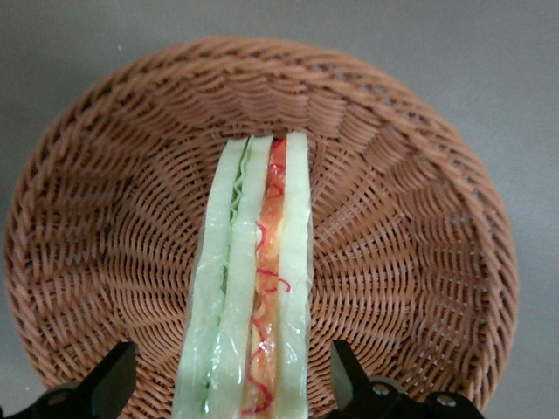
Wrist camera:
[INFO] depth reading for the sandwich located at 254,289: 139 millimetres
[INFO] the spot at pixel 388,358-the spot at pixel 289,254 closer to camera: the spot at pixel 289,254
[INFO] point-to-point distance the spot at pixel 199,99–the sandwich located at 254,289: 108 millimetres
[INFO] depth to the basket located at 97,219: 223 millimetres
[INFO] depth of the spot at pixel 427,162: 166 millimetres
